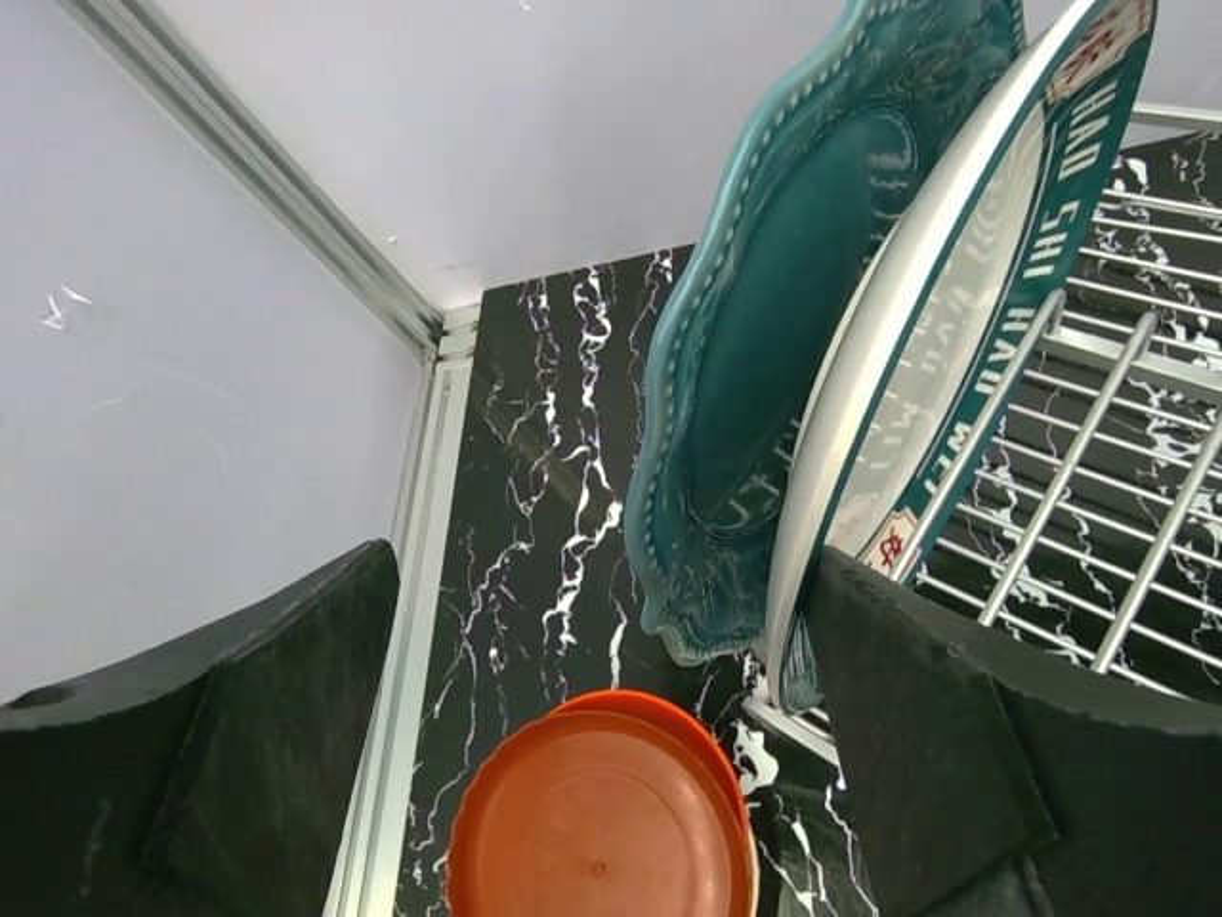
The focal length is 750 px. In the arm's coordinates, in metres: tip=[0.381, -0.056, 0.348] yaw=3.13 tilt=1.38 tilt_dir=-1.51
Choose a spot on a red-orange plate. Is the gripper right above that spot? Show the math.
Red-orange plate: at (592, 816)
Going straight down, the gripper lands at: (672, 629)
Offset right in the picture ≈ -0.124 m
Offset up in the picture ≈ -0.026 m
Picture right, in the arm's axes = (cos(yaw), sin(yaw)) = (cos(3.13), sin(3.13)) = (-1.000, 0.012)
Picture up, in the arm's axes = (-sin(yaw), cos(yaw)) = (-0.012, -1.000)
Move = offset right × picture right + offset up × picture up = -0.124 × (-1.000, 0.012) + (-0.026) × (-0.012, -1.000) = (0.124, 0.025) m
Target = tip + move = (0.381, -0.056) + (0.124, 0.025) = (0.505, -0.031) m
Distance to move = √(0.124² + 0.025²) = 0.126 m
Lined up (within 0.02 m)? 0.126 ≥ 0.02, so no
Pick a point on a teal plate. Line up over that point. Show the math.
Teal plate: at (842, 142)
Going straight down, the gripper lands at: (672, 629)
Offset right in the picture ≈ 0.060 m
Offset up in the picture ≈ 0.099 m
Picture right, in the arm's axes = (cos(yaw), sin(yaw)) = (cos(3.13), sin(3.13)) = (-1.000, 0.012)
Picture up, in the arm's axes = (-sin(yaw), cos(yaw)) = (-0.012, -1.000)
Move = offset right × picture right + offset up × picture up = 0.060 × (-1.000, 0.012) + 0.099 × (-0.012, -1.000) = (-0.061, -0.098) m
Target = tip + move = (0.381, -0.056) + (-0.061, -0.098) = (0.320, -0.154) m
Distance to move = √((-0.061)² + (-0.098)²) = 0.115 m
Lined up to begin with (within 0.02 m)? 0.115 ≥ 0.02, so no
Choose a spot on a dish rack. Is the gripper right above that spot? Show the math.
Dish rack: at (1079, 543)
Going straight down, the gripper lands at: (672, 629)
Offset right in the picture ≈ 0.167 m
Offset up in the picture ≈ 0.114 m
Picture right, in the arm's axes = (cos(yaw), sin(yaw)) = (cos(3.13), sin(3.13)) = (-1.000, 0.012)
Picture up, in the arm's axes = (-sin(yaw), cos(yaw)) = (-0.012, -1.000)
Move = offset right × picture right + offset up × picture up = 0.167 × (-1.000, 0.012) + 0.114 × (-0.012, -1.000) = (-0.168, -0.112) m
Target = tip + move = (0.381, -0.056) + (-0.168, -0.112) = (0.213, -0.168) m
Distance to move = √((-0.168)² + (-0.112)²) = 0.202 m
Lined up (within 0.02 m)? 0.202 ≥ 0.02, so no
